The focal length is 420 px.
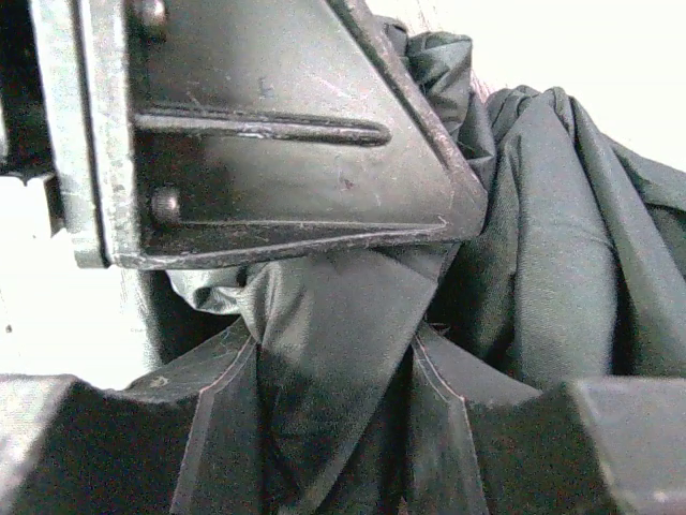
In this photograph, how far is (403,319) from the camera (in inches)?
3.82

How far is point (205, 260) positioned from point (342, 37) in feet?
0.155

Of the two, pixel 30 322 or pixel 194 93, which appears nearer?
pixel 194 93

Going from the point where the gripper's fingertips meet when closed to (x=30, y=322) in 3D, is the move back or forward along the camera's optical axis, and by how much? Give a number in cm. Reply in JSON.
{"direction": "forward", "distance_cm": 10.7}

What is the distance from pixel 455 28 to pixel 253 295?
11.4 cm

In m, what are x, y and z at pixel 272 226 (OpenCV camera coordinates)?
(-0.015, -0.006, 0.085)

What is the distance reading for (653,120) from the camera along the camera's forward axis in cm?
12.2

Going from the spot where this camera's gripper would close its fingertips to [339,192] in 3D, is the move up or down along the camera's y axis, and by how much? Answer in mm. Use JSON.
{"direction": "up", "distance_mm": 31}

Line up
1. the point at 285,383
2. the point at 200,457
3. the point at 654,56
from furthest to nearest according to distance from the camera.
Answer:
the point at 654,56, the point at 285,383, the point at 200,457

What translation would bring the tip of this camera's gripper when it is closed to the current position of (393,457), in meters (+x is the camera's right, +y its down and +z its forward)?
(0.016, 0.035, -0.039)

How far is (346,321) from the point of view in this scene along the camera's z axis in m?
0.094

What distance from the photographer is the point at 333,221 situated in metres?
0.090

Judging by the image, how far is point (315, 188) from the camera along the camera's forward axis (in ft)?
0.281

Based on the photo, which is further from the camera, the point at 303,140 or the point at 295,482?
the point at 295,482

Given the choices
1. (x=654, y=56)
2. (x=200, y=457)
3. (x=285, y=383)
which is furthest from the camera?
(x=654, y=56)

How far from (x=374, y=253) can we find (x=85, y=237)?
57mm

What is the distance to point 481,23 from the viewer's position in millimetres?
138

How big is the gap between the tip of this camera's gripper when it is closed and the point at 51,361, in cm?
20.7

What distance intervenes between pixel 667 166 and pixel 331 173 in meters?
0.105

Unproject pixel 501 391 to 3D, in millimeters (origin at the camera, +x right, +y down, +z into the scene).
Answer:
(26, 22, 70)

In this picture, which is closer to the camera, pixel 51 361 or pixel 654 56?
pixel 654 56

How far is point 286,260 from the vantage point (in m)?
0.092

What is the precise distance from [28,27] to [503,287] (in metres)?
0.112

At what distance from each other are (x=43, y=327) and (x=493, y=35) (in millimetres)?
283

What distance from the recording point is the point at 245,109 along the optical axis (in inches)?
2.95

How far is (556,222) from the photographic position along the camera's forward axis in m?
0.111

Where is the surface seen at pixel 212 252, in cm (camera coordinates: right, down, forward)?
(-2.4, -0.1, 7.5)
